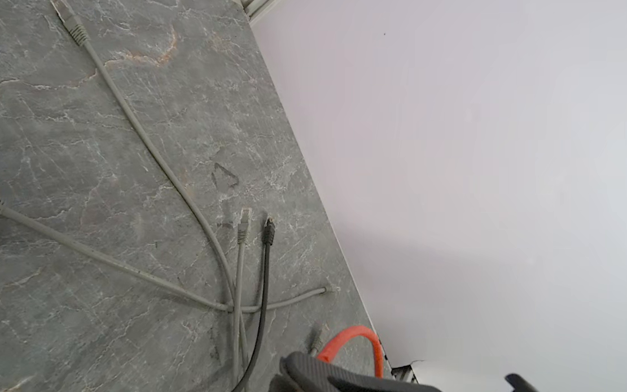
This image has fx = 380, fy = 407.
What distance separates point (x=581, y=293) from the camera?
Somewhere near 61.2 cm.
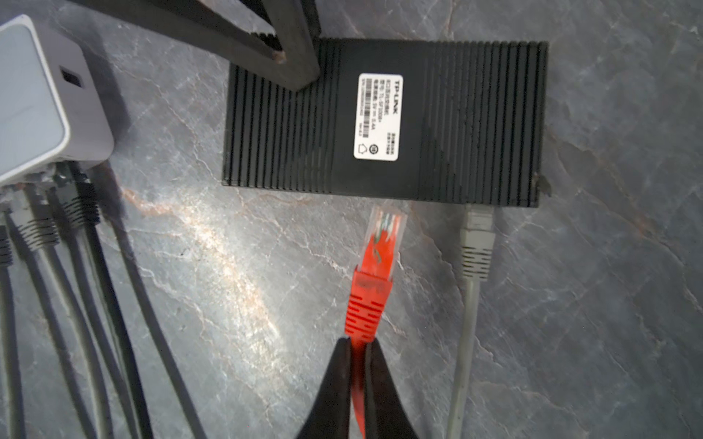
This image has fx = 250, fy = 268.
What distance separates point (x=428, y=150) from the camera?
Somewhere near 10.9 cm.
